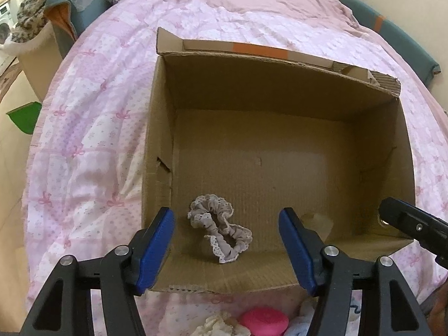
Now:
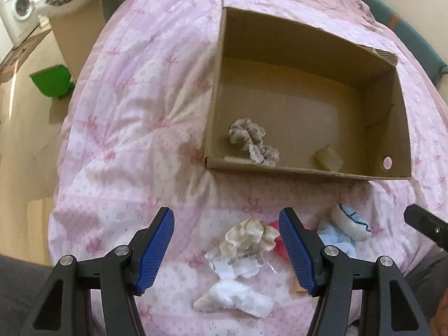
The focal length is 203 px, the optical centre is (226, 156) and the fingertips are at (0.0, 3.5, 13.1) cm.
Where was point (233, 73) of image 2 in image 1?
[190, 131]
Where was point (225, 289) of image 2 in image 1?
out of view
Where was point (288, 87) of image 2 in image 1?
[262, 139]
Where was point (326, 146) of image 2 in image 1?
[312, 211]
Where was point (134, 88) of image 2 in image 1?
[82, 157]
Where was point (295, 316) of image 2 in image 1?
out of view
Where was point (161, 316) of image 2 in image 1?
out of view
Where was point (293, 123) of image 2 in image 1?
[269, 188]
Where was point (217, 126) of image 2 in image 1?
[175, 205]
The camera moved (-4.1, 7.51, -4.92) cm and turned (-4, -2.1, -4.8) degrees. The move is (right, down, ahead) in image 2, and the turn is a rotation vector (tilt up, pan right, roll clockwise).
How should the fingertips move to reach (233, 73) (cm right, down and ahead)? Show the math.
In image 1: (190, 131)
Lens distortion: too large to triangulate
Estimated depth ≈ 28.8 cm
Right of the camera ≈ 1.0 cm
Down from the camera ≈ -12.6 cm
From the fingertips = (right, down, depth) − fingertips = (1.0, -12.6, 28.8) − (0.0, 3.5, 13.1) = (1.0, -16.1, 15.7) cm
Would the fingertips close on that exact spot? no
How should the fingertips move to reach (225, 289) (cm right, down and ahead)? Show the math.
In image 1: out of view, so can't triangulate
Estimated depth ≈ 16.1 cm
Right of the camera ≈ -0.1 cm
Down from the camera ≈ 12.5 cm
From the fingertips = (right, down, depth) − fingertips = (-0.1, 12.5, 16.1) − (0.0, 3.5, 13.1) = (-0.1, 9.0, 3.0) cm
Would the fingertips close on that exact spot? no
